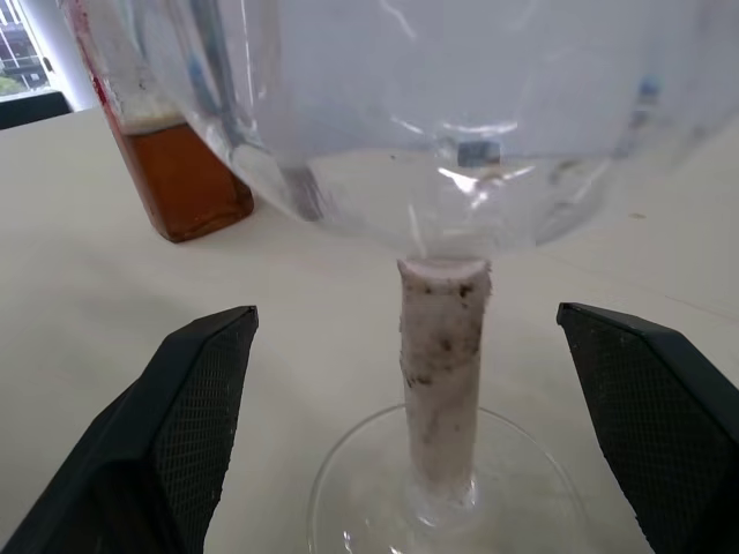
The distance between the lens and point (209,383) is 7.3 centimetres.
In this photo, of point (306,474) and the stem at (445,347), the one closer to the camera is the stem at (445,347).
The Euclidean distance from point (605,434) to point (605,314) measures 2.3 centimetres.
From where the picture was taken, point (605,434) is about 8.3 centimetres away.
